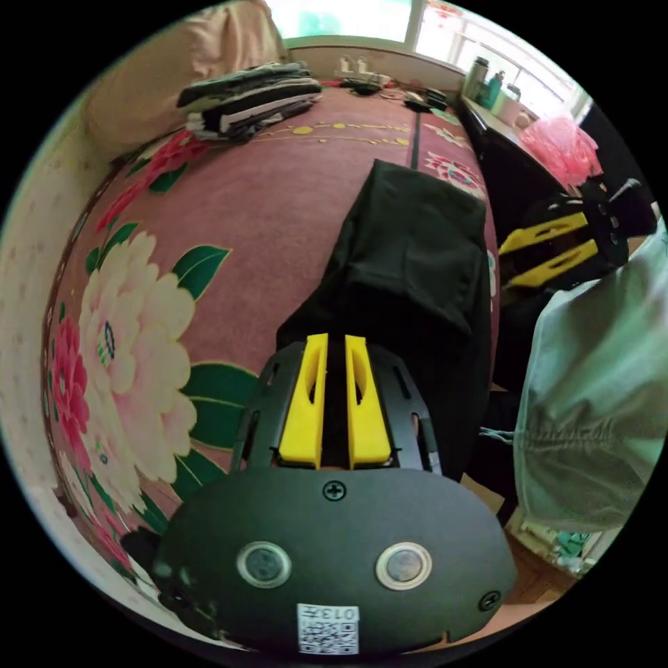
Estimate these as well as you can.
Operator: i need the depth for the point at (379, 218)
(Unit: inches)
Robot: Depth: 10 in.
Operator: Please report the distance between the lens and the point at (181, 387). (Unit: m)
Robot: Roughly 0.26 m from the viewpoint.
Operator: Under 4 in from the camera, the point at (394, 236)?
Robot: no
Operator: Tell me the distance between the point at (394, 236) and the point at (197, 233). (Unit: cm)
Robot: My estimate is 37 cm.
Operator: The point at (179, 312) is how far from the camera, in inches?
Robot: Roughly 11 in from the viewpoint.
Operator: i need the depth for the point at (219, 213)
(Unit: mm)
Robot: It's roughly 303 mm from the lens.
